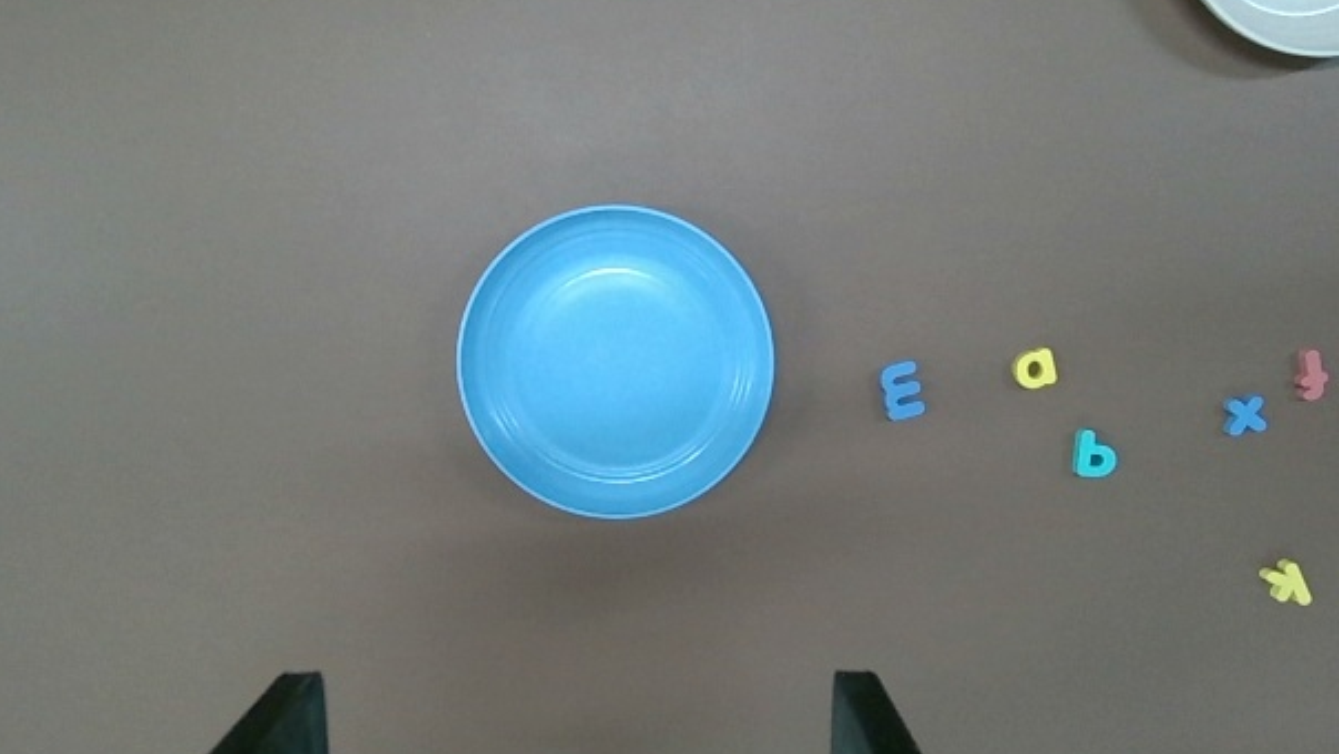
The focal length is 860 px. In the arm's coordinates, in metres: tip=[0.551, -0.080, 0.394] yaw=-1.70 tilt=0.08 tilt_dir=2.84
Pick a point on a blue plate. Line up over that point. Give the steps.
Blue plate: pixel (617, 362)
Where the gripper would land: (629, 359)
Gap right in the picture ~ -0.008 m
Gap up in the picture ~ -0.002 m
Picture right, in the arm's axes = (cos(yaw), sin(yaw)) = (cos(-1.70), sin(-1.70)) = (-0.129, -0.992)
Picture up, in the arm's axes = (-sin(yaw), cos(yaw)) = (0.992, -0.129)
Move = gap right * picture right + gap up * picture up = -0.008 * (-0.129, -0.992) + (-0.002) * (0.992, -0.129) = (-0.001, 0.008) m
Goal = tip + move = (0.551, -0.080) + (-0.001, 0.008) = (0.550, -0.072) m
Distance to move = sqrt((-0.001)**2 + 0.008**2) = 0.008 m
Lined up already (within 0.02 m)? 0.008 < 0.02, so yes
